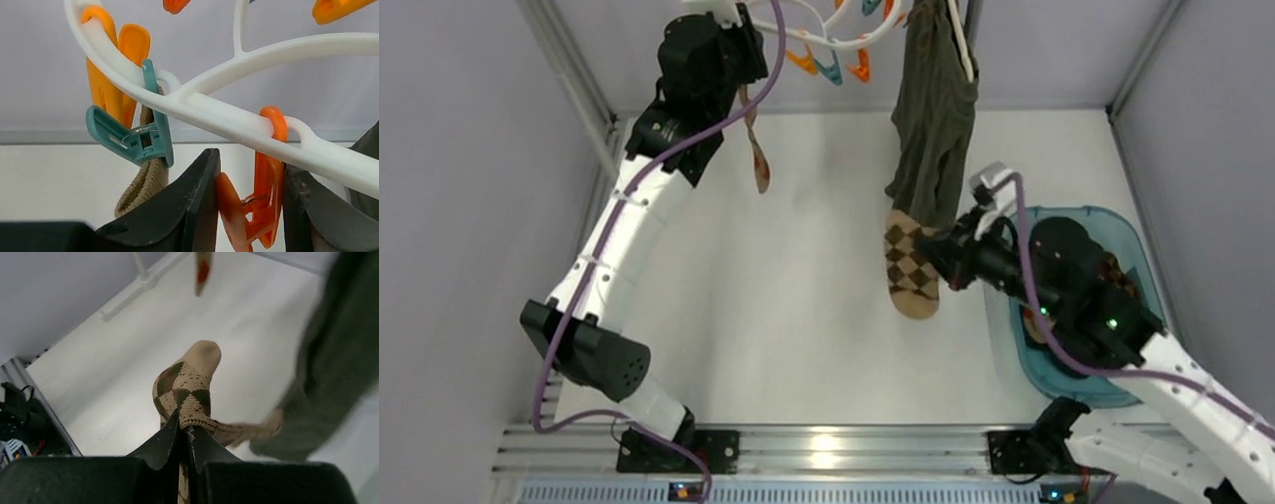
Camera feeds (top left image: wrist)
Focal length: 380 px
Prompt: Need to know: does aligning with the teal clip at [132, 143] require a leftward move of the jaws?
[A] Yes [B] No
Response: A

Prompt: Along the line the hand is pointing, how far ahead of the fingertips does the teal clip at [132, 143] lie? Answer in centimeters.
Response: 0.5 centimeters

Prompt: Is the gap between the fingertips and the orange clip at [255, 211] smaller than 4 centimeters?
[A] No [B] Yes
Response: B

